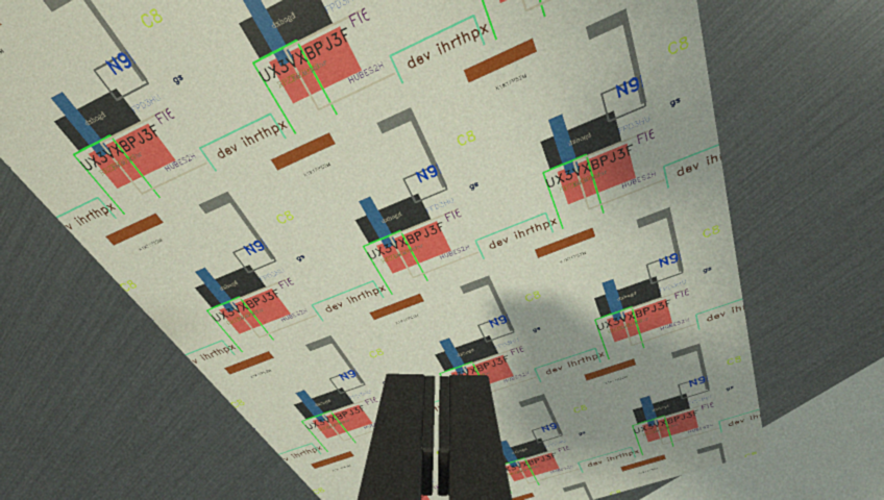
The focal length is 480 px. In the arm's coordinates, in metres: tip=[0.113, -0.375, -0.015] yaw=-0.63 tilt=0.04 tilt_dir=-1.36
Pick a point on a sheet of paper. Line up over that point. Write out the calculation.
Sheet of paper: pixel (408, 216)
Where the gripper would land: (433, 252)
Gap right in the picture: about -0.009 m
Gap up in the picture: about 0.014 m
Picture right, in the arm's axes = (cos(yaw), sin(yaw)) = (cos(-0.63), sin(-0.63)) = (0.808, -0.589)
Picture up, in the arm's axes = (-sin(yaw), cos(yaw)) = (0.589, 0.808)
Move = gap right * picture right + gap up * picture up = -0.009 * (0.808, -0.589) + 0.014 * (0.589, 0.808) = (0.001, 0.017) m
New position = tip + move = (0.113, -0.375) + (0.001, 0.017) = (0.114, -0.358) m
Length of the move = sqrt(0.001^2 + 0.017^2) = 0.017 m
Lined up already (within 0.02 m)? 0.017 < 0.02, so yes
